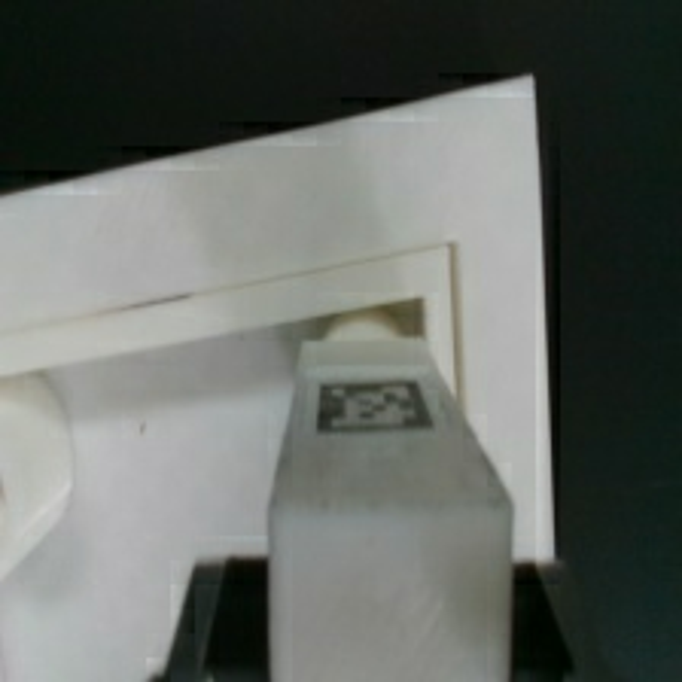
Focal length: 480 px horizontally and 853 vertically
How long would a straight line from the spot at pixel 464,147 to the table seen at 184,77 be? Estimated: 3.4 inches.
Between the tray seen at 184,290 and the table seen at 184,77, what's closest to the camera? Looks like the tray.
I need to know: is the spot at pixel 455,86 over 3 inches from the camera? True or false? true
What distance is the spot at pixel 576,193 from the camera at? Roughly 5.6 inches from the viewpoint.
